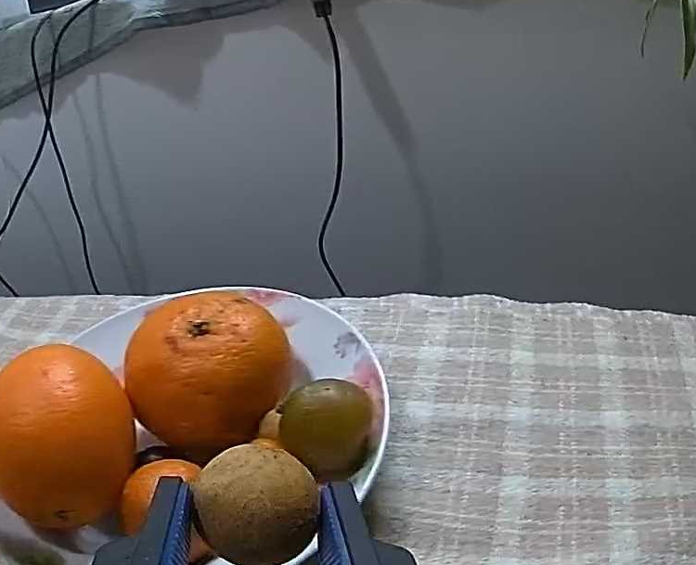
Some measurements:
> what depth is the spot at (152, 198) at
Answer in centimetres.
50.6 cm
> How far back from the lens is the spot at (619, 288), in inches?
18.1 in
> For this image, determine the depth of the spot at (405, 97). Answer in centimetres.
41.4 cm
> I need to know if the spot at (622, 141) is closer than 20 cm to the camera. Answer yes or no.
No
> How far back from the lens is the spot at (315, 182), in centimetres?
46.7 cm
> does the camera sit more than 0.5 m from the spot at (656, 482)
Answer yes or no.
No
